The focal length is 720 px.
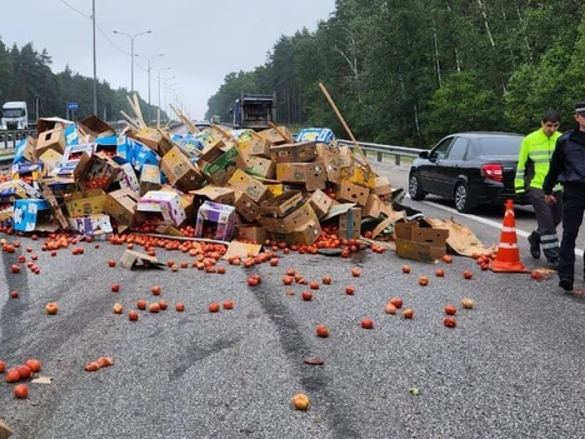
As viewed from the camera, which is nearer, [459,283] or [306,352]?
[306,352]

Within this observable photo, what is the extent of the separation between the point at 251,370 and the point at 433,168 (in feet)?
39.6

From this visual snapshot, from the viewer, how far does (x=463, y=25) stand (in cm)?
5010

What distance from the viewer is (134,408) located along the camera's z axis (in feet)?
13.3

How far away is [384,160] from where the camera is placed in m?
39.4

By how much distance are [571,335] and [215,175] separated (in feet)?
22.6

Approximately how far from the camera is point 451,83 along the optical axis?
46.5 m

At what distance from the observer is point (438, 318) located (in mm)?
6478

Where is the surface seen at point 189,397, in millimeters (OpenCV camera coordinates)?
(-617, 1051, 4263)

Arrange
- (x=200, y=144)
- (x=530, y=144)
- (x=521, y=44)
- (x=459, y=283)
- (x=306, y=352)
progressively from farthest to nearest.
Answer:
(x=521, y=44)
(x=200, y=144)
(x=530, y=144)
(x=459, y=283)
(x=306, y=352)

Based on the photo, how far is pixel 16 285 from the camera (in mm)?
7137

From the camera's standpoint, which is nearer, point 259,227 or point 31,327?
point 31,327

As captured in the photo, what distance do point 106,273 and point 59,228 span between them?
3.26 meters

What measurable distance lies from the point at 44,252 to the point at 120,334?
14.2 ft

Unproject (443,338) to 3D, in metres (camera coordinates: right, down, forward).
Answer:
(1.12, 0.90, 5.84)

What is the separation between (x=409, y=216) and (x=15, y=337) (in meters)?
7.69

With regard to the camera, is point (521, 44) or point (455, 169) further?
point (521, 44)

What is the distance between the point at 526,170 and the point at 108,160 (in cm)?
629

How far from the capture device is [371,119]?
56778 millimetres

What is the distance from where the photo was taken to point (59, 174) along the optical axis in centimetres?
1138

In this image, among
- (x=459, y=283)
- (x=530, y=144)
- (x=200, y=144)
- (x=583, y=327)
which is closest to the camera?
(x=583, y=327)

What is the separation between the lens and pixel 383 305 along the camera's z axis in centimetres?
685

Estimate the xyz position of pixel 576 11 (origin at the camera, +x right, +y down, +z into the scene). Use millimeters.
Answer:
(13872, -10374, 38390)
